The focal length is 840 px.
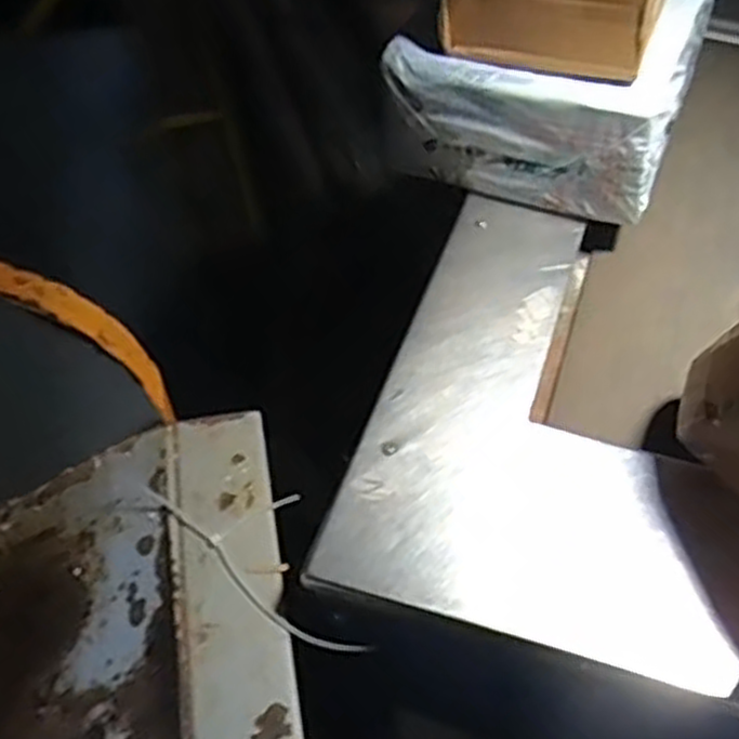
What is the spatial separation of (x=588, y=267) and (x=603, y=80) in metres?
0.160

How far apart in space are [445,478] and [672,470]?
156 mm

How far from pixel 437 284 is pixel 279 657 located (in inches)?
11.94

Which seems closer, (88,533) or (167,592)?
(167,592)

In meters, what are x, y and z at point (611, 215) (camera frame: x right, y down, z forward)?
(0.205, -0.129, 0.694)

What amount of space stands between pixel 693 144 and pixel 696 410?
1.271 ft

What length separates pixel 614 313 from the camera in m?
0.693

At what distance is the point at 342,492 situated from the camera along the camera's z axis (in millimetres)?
558

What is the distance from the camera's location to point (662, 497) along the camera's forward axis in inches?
21.56

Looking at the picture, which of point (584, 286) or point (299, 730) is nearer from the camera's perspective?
point (299, 730)

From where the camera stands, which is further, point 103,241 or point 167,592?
point 103,241

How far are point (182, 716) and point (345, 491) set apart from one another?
0.166 metres

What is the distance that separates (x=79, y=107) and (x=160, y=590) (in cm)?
120.0

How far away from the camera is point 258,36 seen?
145.0cm

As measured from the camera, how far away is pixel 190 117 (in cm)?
161.2

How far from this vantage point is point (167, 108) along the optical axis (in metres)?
1.596

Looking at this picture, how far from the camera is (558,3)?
61.7 cm

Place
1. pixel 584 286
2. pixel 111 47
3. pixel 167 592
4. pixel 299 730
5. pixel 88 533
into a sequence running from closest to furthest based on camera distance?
1. pixel 299 730
2. pixel 167 592
3. pixel 88 533
4. pixel 584 286
5. pixel 111 47

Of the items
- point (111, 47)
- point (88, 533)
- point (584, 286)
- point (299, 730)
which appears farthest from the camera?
point (111, 47)

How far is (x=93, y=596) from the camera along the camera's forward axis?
1.972 feet

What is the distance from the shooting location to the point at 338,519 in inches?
21.51

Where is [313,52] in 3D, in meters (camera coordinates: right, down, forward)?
(-0.087, -0.522, 1.423)

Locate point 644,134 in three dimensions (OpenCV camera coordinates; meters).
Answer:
(0.210, -0.179, 0.627)
